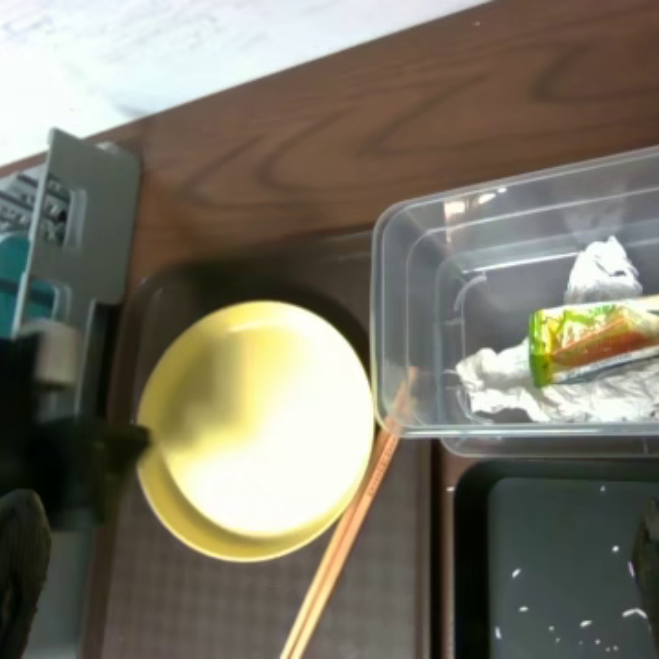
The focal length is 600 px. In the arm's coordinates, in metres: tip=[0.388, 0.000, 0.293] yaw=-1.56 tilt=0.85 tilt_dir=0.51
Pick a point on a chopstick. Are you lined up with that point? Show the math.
Chopstick: at (365, 496)
Where the gripper would land, going straight down: (579, 519)
Error right in the picture ≈ -0.136 m
Error up in the picture ≈ 0.013 m
Picture right, in the arm's axes = (cos(yaw), sin(yaw)) = (cos(-1.56), sin(-1.56)) = (0.011, -1.000)
Picture up, in the arm's axes = (-sin(yaw), cos(yaw)) = (1.000, 0.011)
Move = error right * picture right + error up * picture up = -0.136 * (0.011, -1.000) + 0.013 * (1.000, 0.011) = (0.012, 0.136) m
Goal = tip + move = (0.388, 0.000) + (0.012, 0.136) = (0.400, 0.136) m
Distance to move = sqrt(0.012^2 + 0.136^2) = 0.137 m
Lined up (within 0.02 m)? 0.137 >= 0.02, so no
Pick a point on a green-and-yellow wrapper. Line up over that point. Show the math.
Green-and-yellow wrapper: at (601, 335)
Where the gripper would land, going straight down: (579, 519)
Error right in the picture ≈ 0.027 m
Error up in the picture ≈ 0.099 m
Picture right, in the arm's axes = (cos(yaw), sin(yaw)) = (cos(-1.56), sin(-1.56)) = (0.011, -1.000)
Picture up, in the arm's axes = (-sin(yaw), cos(yaw)) = (1.000, 0.011)
Move = error right * picture right + error up * picture up = 0.027 * (0.011, -1.000) + 0.099 * (1.000, 0.011) = (0.099, -0.026) m
Goal = tip + move = (0.388, 0.000) + (0.099, -0.026) = (0.487, -0.026) m
Distance to move = sqrt(0.099^2 + (-0.026)^2) = 0.102 m
Lined up already (within 0.02 m)? 0.102 >= 0.02, so no
